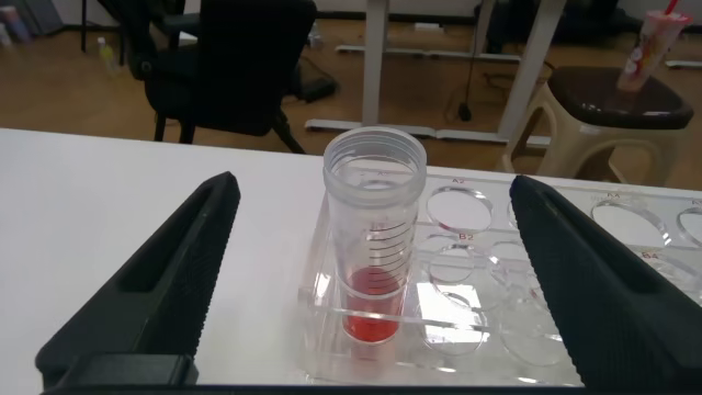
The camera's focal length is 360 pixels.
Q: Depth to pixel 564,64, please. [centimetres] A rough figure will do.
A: Its depth is about 218 centimetres.
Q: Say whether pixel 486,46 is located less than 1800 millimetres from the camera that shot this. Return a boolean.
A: false
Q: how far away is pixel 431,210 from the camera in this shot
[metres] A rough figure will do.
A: 0.17 metres or so.
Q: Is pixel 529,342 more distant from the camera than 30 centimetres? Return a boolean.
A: false
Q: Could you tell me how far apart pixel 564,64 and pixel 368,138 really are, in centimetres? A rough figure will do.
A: The distance is about 259 centimetres.
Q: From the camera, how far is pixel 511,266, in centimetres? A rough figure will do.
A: Close to 16 centimetres.
